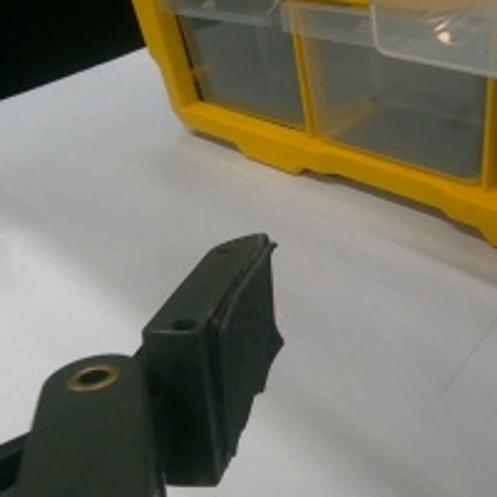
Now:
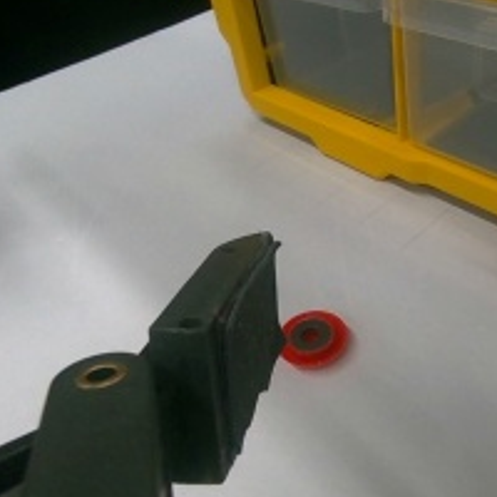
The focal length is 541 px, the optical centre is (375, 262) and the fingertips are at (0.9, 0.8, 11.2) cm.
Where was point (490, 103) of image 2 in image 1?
[390, 106]
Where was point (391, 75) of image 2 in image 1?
[296, 80]
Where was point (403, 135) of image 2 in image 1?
[313, 132]
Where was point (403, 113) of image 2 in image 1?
[310, 112]
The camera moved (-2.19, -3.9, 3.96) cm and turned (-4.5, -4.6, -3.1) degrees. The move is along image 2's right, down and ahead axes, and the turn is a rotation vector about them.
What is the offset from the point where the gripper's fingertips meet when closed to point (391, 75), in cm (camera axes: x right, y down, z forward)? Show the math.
In image 1: (296, 80)
Lens distortion: small
With the camera's turn undone = (296, 80) rotated by (4.5, 4.6, 3.1) degrees = (350, 30)
Parallax in y = 30 - 75 = -45 px
Pixels from centre = 30 - 262 = -232 px
Depth = (focal length * move down - pixels from centre * move ahead) / parallax = (541 * (-3.9) - (-232) * 3.96) / (-45) = (-2109.9 - (-918.72)) / (-45) = -1191.18 / (-45) = 26.5 cm
Right of the camera = (x - centre x) * depth / focal length = (391 - 375) * 26.5 / 541 = 0.8 cm
Down from the camera = (y - centre y) * depth / focal length = (75 - 262) * 26.5 / 541 = -9.2 cm
From the fingertips = (right, down, depth) - fingertips = (0.8, -9.2, 26.5) - (0.9, 0.8, 11.2) = (-0.1, -10.0, 15.3) cm
Between the fingers? no
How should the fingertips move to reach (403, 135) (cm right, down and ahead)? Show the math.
In image 1: (313, 132)
Lens distortion: small
With the camera's turn undone = (313, 132) rotated by (4.5, 4.6, 3.1) degrees = (364, 85)
Parallax in y = 85 - 135 = -50 px
Pixels from centre = 85 - 262 = -177 px
Depth = (focal length * move down - pixels from centre * move ahead) / parallax = (541 * (-3.9) - (-177) * 3.96) / (-50) = (-2109.9 - (-700.92)) / (-50) = -1408.98 / (-50) = 28.2 cm
Right of the camera = (x - centre x) * depth / focal length = (403 - 375) * 28.2 / 541 = 1.5 cm
Down from the camera = (y - centre y) * depth / focal length = (135 - 262) * 28.2 / 541 = -6.6 cm
From the fingertips = (right, down, depth) - fingertips = (1.5, -6.6, 28.2) - (0.9, 0.8, 11.2) = (0.6, -7.4, 17.0) cm
Between the fingers? no
